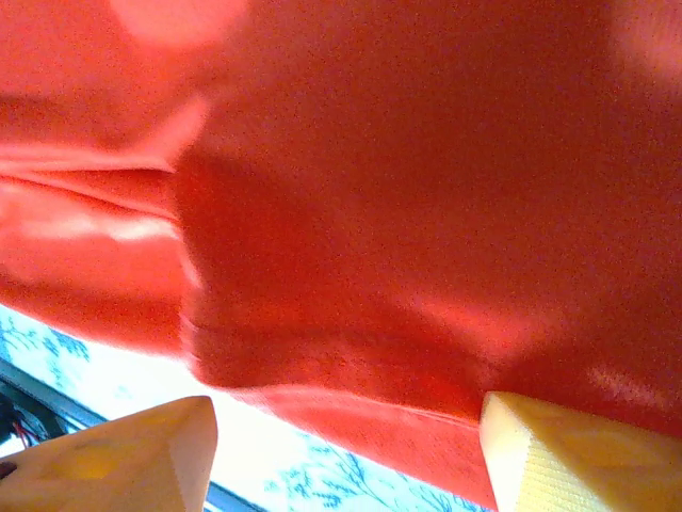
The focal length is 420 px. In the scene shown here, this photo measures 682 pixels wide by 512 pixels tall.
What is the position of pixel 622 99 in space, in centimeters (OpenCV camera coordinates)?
(4.5, -2.5, 6.6)

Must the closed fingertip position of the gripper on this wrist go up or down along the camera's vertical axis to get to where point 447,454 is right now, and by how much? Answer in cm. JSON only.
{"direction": "down", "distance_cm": 2.0}

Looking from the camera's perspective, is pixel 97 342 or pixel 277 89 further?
pixel 97 342

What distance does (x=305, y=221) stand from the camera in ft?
0.322

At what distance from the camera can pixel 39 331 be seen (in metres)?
0.277

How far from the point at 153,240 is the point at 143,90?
0.173ft

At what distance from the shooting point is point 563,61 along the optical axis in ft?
0.222

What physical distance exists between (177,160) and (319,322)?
0.055 metres

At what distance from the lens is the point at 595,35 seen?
65 millimetres

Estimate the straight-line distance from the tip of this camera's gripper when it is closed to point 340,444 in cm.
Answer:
5.1

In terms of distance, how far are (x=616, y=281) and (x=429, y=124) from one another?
0.154 ft

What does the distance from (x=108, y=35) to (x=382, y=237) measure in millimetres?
100

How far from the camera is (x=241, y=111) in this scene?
0.314 feet

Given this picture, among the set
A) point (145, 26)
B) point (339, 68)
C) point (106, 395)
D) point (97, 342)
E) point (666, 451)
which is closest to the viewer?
point (666, 451)

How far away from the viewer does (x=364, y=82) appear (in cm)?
8.4

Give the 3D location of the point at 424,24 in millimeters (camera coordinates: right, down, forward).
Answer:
(15, -42, 75)

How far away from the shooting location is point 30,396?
1.158ft

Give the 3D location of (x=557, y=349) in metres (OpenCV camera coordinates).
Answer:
(0.046, 0.020, 0.089)

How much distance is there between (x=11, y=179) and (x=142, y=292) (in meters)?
0.070

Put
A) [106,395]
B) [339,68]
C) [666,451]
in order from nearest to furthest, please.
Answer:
1. [666,451]
2. [339,68]
3. [106,395]

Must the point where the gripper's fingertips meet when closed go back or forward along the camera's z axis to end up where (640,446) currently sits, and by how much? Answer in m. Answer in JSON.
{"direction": "back", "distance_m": 0.027}

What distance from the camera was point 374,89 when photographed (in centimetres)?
8.4

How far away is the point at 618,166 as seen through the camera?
0.232ft

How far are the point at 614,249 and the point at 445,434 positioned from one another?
0.066 metres

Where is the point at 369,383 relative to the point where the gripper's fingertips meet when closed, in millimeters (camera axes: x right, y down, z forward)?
(5, -5, 8)

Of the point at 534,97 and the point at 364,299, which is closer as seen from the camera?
the point at 534,97

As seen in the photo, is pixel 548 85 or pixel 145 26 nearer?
pixel 548 85
